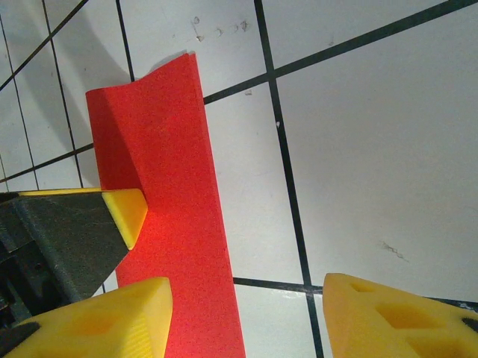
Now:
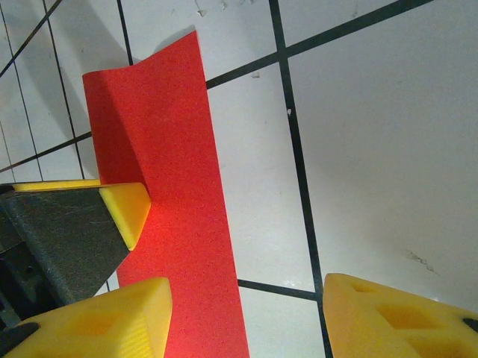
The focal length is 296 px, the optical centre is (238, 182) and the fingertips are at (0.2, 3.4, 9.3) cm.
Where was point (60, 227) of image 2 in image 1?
[66, 227]
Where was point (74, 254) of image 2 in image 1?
[79, 252]
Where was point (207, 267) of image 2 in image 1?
[204, 266]
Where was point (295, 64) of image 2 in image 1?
[282, 83]
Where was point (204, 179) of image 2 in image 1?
[200, 185]
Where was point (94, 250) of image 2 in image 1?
[97, 248]
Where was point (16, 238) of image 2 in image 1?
[26, 237]
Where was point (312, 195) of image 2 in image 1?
[299, 196]
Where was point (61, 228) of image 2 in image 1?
[68, 228]
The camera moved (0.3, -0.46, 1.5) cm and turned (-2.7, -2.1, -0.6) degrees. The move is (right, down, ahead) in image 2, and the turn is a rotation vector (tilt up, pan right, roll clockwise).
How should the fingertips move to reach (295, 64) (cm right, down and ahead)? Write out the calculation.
Match in image 1: (282, 83)
Lens distortion: small
Corrected for the turn = (282, 83) rotated by (2.7, 2.1, 0.6) degrees = (295, 67)
Disparity in y = 67 - 64 = 3 px, too small to triangulate
Depth by eye ~ 11.2 cm
Right of the camera = (x - centre x) * depth / focal length = (295 - 238) * 11.2 / 296 = 2.2 cm
Down from the camera = (y - centre y) * depth / focal length = (64 - 182) * 11.2 / 296 = -4.5 cm
Offset = (right, down, depth) - fingertips = (2.2, -4.5, 11.2) - (0.2, 3.4, 9.3) = (2.0, -7.9, 1.9) cm
Between the fingers? no
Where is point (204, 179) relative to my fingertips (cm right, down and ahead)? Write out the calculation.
Match in image 1: (200, 185)
Lens distortion: small
Corrected for the turn = (200, 185) rotated by (2.7, 2.1, 0.6) degrees = (211, 171)
Disparity in y = 171 - 179 = -8 px, too small to triangulate
Depth by eye ~ 15.4 cm
Right of the camera = (x - centre x) * depth / focal length = (204 - 238) * 15.4 / 296 = -1.8 cm
Down from the camera = (y - centre y) * depth / focal length = (179 - 182) * 15.4 / 296 = -0.2 cm
Offset = (right, down, depth) - fingertips = (-1.8, -0.2, 15.4) - (0.2, 3.4, 9.3) = (-2.0, -3.6, 6.1) cm
Between the fingers? no
